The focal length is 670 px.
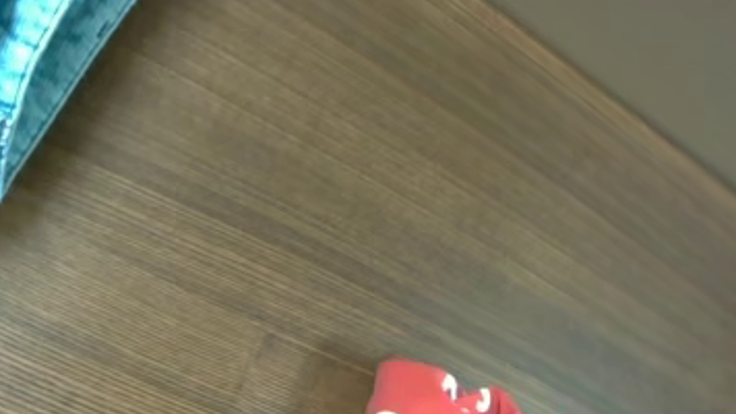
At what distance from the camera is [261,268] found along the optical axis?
36.5 centimetres

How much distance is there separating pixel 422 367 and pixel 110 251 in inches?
6.74

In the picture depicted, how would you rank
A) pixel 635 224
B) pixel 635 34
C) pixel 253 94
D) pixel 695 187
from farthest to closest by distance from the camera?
pixel 695 187 > pixel 635 224 > pixel 635 34 > pixel 253 94

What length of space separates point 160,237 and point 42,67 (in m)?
0.098

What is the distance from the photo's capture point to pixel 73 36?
0.318 metres

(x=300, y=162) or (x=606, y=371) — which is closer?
(x=300, y=162)

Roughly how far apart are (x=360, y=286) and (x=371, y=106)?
114 mm

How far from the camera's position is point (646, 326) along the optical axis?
1.636 ft

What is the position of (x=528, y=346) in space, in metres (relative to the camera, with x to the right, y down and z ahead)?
(0.104, 0.092, 0.441)

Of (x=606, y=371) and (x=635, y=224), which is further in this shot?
(x=635, y=224)

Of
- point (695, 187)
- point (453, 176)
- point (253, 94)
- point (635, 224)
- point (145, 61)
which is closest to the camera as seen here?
point (145, 61)

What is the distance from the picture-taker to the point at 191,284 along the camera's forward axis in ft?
1.126

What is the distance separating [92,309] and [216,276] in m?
0.066

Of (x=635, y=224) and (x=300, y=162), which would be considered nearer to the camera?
(x=300, y=162)

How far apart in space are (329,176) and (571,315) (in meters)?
0.197

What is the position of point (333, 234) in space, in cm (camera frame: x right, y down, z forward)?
(-2.1, 1.7, 39.2)

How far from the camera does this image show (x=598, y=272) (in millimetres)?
488

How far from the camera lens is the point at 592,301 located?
0.479 m

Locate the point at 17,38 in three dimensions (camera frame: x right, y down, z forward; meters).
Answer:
(-0.137, -0.066, 0.258)

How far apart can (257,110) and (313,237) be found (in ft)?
0.259

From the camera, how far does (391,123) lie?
1.416 feet

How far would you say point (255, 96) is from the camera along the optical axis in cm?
38.9

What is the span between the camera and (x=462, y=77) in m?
0.469
